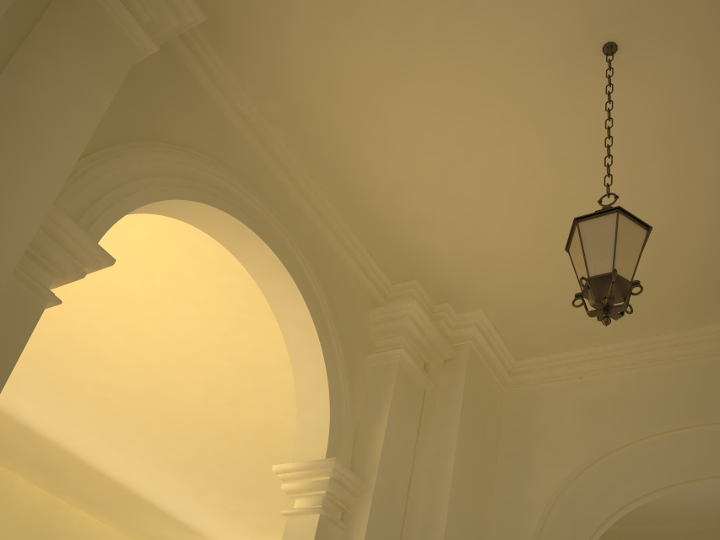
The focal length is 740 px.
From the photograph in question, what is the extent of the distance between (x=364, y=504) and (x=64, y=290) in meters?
5.14

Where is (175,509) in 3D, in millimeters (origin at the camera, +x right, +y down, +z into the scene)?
(-3722, 4777, 14403)

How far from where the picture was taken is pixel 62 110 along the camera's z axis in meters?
4.53

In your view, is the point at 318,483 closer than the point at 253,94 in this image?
Yes

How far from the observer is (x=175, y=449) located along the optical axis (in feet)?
40.3

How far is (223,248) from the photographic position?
822 cm

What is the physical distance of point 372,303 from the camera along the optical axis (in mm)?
7792

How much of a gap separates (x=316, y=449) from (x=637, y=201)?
3.54 metres

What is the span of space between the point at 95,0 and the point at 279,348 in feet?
17.0

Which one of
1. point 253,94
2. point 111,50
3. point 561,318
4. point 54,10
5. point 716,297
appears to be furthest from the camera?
point 561,318

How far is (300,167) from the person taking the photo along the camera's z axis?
22.9 feet

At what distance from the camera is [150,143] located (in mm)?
5516

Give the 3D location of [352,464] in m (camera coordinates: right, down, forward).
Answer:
(-0.07, 1.79, 6.67)

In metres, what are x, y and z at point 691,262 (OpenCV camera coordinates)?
(3.10, -0.07, 6.94)

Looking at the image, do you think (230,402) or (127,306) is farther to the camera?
(230,402)

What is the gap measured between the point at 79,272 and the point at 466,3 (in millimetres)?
3256

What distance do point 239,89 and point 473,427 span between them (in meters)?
3.97

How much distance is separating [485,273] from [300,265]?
200cm

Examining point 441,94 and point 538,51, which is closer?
point 538,51

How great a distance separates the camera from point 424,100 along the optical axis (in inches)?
246

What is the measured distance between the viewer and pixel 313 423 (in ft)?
21.6

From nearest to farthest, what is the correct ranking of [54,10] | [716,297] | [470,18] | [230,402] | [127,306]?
1. [54,10]
2. [470,18]
3. [716,297]
4. [127,306]
5. [230,402]

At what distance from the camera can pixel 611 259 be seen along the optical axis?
13.4 feet
